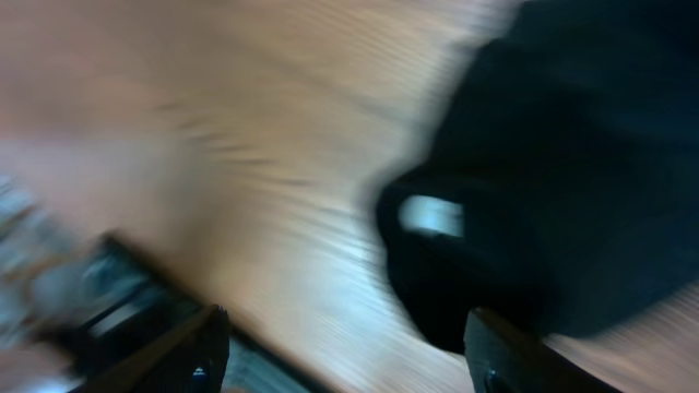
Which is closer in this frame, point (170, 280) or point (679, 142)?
point (679, 142)

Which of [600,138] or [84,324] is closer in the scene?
[600,138]

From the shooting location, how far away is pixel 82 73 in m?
0.416

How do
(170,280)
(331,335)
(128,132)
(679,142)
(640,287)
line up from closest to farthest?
(679,142), (640,287), (331,335), (128,132), (170,280)

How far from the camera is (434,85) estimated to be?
268mm

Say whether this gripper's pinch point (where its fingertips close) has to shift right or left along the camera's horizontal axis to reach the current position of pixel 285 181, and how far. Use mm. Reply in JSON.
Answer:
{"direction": "left", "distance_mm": 58}

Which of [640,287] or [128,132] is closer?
[640,287]

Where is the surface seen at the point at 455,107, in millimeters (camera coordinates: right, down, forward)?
(82, -66, 266)

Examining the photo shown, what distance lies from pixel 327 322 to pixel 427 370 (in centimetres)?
10.7

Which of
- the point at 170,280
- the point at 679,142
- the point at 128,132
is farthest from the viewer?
the point at 170,280

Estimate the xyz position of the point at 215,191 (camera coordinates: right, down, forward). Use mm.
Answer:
(-140, -4, 380)

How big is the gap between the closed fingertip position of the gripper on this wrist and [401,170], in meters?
0.212

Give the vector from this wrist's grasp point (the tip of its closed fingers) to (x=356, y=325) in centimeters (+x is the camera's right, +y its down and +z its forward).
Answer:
(1.0, 9.5, 25.6)

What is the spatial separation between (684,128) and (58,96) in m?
0.620

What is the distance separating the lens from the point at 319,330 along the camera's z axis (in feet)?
1.217

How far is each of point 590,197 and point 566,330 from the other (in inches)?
4.16

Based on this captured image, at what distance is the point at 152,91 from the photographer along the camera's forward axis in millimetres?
380

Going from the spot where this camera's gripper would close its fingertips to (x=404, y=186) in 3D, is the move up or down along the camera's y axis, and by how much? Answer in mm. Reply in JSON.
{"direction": "up", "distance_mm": 42}

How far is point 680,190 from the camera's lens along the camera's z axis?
0.222 m

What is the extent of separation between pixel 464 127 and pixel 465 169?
32 mm

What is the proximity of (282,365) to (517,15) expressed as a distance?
1.319 feet

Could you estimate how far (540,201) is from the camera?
252 millimetres

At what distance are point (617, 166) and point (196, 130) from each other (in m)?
0.366

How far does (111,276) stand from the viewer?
44.7 cm

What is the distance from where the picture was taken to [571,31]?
0.741 ft

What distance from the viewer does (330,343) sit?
0.369m

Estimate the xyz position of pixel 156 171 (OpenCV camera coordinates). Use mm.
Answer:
(-219, -27, 407)
